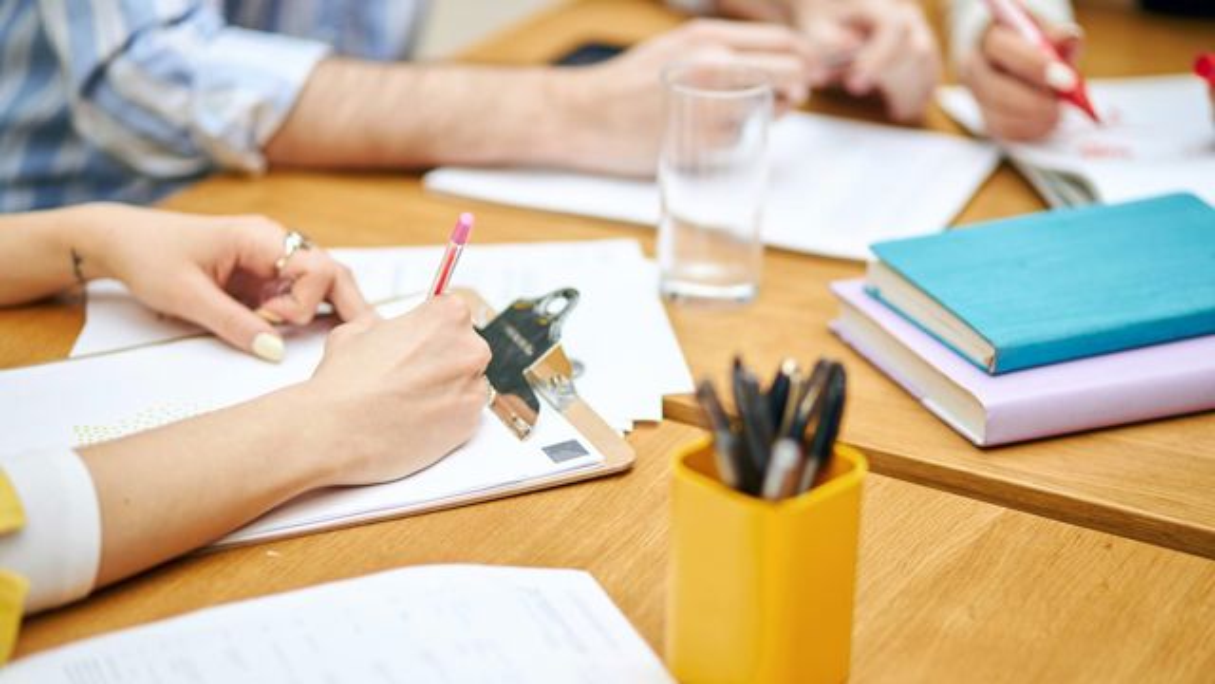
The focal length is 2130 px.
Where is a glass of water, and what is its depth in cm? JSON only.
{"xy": [712, 181], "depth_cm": 122.0}
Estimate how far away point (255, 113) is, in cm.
130.6
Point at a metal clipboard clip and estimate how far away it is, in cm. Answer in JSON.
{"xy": [528, 358], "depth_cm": 103.1}
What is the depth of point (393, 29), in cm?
159.5
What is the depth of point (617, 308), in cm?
112.1
